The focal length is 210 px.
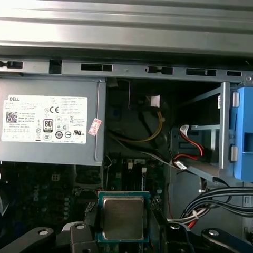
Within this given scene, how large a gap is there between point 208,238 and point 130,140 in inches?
8.55

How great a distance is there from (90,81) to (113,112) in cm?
15.2

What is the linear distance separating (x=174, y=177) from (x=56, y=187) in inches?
7.42

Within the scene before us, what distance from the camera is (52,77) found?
0.612 ft

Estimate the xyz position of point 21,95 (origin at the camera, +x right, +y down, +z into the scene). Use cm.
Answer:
(-9.6, -2.9, 18.5)

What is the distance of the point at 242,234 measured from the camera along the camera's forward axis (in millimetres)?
361

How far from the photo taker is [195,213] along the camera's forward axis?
0.921 feet

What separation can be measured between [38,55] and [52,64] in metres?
0.014

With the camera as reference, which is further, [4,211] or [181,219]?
[181,219]

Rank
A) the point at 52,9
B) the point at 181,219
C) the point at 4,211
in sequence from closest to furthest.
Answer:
the point at 52,9 → the point at 4,211 → the point at 181,219

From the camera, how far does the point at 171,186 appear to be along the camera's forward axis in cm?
34.7

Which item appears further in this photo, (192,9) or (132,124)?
(132,124)

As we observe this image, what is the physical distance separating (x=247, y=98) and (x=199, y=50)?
59 millimetres

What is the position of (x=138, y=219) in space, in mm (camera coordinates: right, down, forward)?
(8, 67, 150)

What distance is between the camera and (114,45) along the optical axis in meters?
0.181

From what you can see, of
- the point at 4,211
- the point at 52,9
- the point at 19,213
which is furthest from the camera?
the point at 19,213

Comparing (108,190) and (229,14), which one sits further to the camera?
(108,190)

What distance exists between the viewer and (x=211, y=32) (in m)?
0.188

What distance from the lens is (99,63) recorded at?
0.182m

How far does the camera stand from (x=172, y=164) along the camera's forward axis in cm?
32.0

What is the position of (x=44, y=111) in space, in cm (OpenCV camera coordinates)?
(-7.6, -1.4, 18.6)

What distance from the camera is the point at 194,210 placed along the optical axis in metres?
0.285

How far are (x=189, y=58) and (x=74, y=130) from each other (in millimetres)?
120
